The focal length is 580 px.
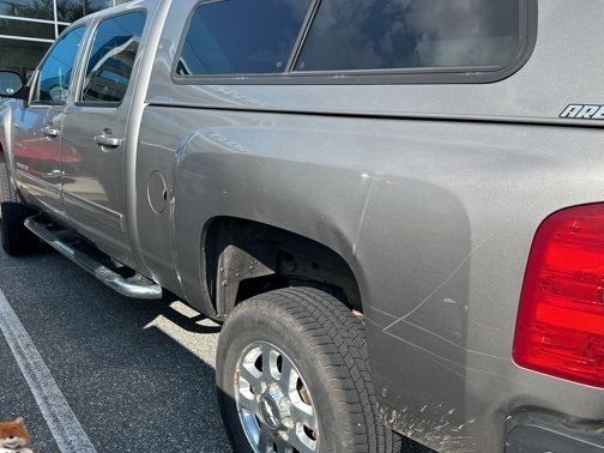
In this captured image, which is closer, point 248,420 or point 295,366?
point 295,366

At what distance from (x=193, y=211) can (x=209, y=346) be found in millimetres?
1508

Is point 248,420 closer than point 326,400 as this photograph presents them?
No

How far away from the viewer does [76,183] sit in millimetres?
3674

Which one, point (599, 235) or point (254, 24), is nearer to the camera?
point (599, 235)

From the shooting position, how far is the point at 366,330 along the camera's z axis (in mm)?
1842

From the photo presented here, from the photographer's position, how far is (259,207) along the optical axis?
6.95 feet

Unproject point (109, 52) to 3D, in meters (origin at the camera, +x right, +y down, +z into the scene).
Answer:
(-1.15, -1.04, 3.52)

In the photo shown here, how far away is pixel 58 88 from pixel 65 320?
167 cm

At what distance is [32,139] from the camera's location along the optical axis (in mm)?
4393

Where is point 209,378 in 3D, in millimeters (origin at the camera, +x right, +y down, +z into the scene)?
(-536, 876, 3330)

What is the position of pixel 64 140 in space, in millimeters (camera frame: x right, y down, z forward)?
(-1526, -548, 3768)

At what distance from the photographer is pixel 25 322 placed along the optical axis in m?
4.05

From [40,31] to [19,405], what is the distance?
16.3 meters

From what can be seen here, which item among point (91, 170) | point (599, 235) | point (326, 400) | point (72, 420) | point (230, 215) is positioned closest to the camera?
point (599, 235)

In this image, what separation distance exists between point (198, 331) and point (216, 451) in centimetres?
136

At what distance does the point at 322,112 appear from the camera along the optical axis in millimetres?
1990

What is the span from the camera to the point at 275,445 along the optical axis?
229cm

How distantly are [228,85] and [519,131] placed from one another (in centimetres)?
135

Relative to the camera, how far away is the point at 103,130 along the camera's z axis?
127 inches

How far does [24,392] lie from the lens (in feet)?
10.2

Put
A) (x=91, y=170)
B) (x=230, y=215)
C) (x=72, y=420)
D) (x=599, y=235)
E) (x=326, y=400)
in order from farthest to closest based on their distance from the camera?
1. (x=91, y=170)
2. (x=72, y=420)
3. (x=230, y=215)
4. (x=326, y=400)
5. (x=599, y=235)

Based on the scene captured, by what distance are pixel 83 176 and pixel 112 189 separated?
19.0 inches
